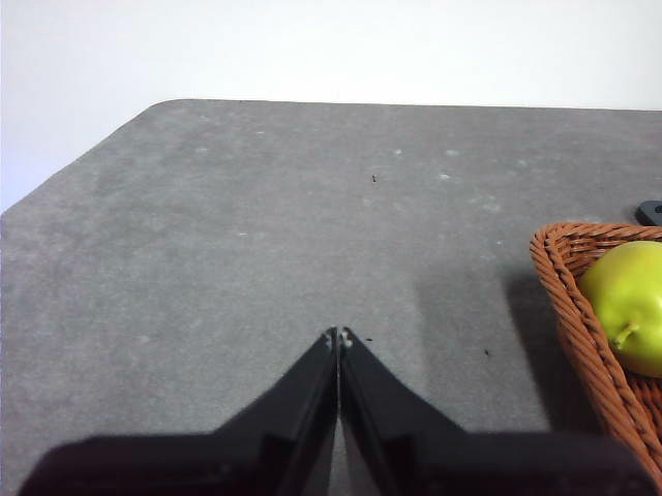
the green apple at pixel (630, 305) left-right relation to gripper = right
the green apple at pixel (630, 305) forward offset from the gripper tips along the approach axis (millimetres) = 90
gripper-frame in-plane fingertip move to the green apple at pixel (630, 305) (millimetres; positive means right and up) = 141, -34
